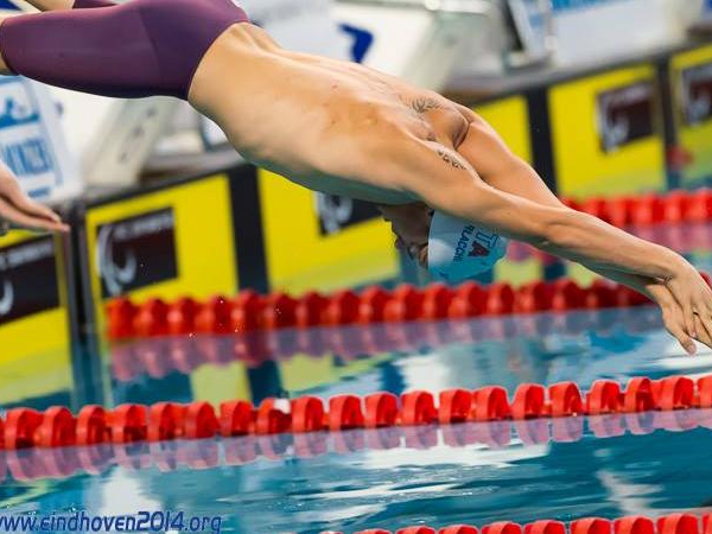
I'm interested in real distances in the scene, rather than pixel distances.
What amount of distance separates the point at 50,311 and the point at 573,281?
252 centimetres

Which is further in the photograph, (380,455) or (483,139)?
(380,455)

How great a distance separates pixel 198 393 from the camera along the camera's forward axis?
1751 cm

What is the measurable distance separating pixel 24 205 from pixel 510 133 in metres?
15.5

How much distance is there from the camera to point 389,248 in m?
24.8

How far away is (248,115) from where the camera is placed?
38.0 ft

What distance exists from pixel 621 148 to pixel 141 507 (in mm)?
16357

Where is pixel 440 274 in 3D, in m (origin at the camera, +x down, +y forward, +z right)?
(0.02, 11.70, 0.23)

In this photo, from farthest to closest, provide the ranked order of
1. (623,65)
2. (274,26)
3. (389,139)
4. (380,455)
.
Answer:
(623,65)
(274,26)
(380,455)
(389,139)

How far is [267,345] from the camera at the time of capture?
1962 cm

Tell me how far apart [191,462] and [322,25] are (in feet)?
31.2

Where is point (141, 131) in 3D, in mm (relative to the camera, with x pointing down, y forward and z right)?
(-708, 22146, -1115)

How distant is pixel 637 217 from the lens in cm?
2419

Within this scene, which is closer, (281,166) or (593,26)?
(281,166)

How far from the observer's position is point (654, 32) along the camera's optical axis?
31181 mm

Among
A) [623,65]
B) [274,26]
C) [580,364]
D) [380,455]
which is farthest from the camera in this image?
[623,65]

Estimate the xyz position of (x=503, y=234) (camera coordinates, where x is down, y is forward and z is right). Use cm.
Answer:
(-9, 1135, 39)

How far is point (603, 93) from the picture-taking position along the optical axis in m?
28.9

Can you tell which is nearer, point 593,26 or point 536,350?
point 536,350

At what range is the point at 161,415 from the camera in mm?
15775

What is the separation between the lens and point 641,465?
13.4 meters

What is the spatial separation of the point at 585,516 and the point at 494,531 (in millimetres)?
588

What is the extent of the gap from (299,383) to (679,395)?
9.27 feet
